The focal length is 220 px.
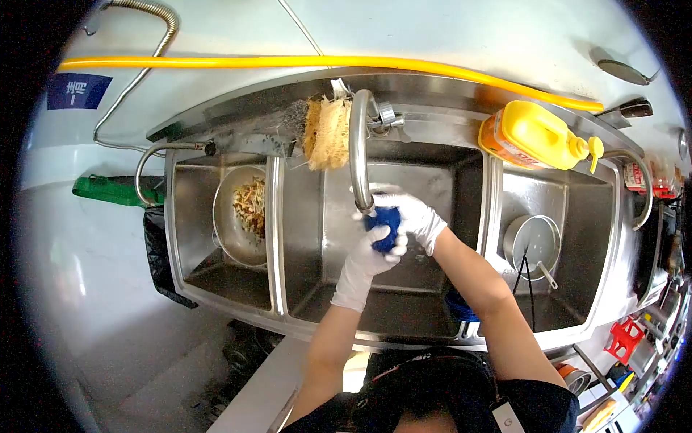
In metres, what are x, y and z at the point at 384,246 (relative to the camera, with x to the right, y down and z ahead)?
(0.065, 0.050, 0.370)

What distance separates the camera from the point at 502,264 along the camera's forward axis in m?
0.64

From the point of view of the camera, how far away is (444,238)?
0.36 metres

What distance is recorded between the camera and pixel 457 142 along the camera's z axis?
407 millimetres

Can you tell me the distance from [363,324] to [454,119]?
0.54 metres

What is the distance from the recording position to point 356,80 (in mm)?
394

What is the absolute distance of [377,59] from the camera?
294 mm

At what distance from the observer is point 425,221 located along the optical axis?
0.38 metres

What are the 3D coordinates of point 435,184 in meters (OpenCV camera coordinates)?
(0.296, -0.109, 0.693)

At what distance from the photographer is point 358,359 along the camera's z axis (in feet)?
3.19

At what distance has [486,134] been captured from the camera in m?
0.34

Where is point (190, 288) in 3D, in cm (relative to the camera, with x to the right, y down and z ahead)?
(-65.2, 28.7, 72.5)

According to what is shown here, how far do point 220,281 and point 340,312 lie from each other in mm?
624

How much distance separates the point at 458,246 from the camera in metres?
0.34
